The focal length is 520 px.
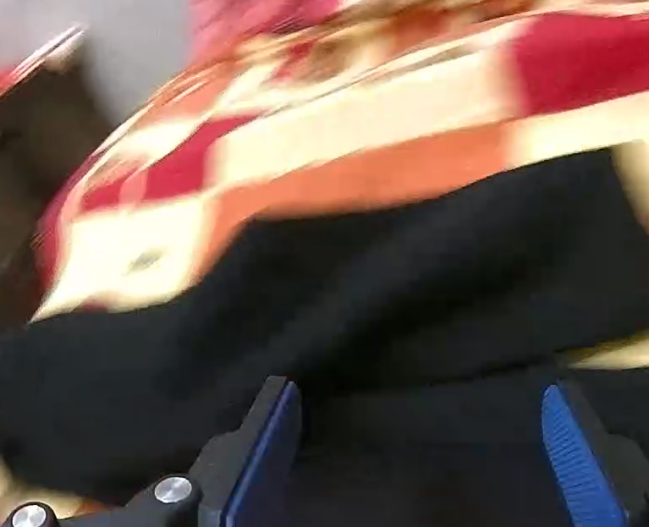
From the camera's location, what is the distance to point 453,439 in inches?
7.47

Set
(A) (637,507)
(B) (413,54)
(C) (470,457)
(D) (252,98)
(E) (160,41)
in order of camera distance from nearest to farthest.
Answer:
(A) (637,507) → (C) (470,457) → (B) (413,54) → (D) (252,98) → (E) (160,41)

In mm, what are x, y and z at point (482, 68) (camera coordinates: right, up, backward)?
(101, 129, -314)

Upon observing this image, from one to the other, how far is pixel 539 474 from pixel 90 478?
25.3 centimetres

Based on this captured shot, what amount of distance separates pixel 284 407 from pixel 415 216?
0.153m

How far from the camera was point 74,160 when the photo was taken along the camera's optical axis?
222.6cm

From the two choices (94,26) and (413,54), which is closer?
(413,54)

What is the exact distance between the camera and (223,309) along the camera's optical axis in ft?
0.850

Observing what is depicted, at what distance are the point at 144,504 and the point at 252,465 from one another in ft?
0.070

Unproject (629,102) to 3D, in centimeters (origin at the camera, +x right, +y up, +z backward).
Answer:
(18.2, 9.9, -26.4)

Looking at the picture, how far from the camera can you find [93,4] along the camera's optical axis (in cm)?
161.3

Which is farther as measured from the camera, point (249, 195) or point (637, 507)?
point (249, 195)

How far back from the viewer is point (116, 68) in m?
1.789

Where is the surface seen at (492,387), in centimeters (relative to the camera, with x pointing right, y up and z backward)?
(6.4, -4.9, -19.2)

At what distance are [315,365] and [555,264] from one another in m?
0.114

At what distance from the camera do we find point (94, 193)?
0.561 m

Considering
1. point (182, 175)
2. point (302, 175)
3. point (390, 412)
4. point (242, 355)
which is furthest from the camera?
point (182, 175)

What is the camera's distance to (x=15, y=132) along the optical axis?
225.2 cm

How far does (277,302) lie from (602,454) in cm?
18.9

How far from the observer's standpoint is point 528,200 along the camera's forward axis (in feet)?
0.708

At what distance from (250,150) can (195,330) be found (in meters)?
0.199

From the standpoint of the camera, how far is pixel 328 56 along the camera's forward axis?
31.96 inches

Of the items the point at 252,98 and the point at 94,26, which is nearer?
the point at 252,98
